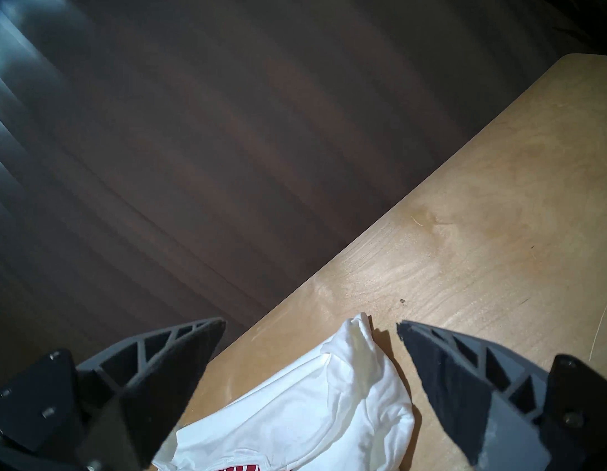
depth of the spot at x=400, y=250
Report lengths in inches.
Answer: 13.2 inches
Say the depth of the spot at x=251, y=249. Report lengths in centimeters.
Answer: 107.3 centimeters
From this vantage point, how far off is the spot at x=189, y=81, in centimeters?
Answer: 80.4 centimeters
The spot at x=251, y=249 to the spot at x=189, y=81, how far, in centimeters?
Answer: 61.8 centimeters
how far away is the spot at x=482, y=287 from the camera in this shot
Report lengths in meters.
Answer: 0.211 meters
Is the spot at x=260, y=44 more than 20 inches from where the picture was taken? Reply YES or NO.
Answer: YES
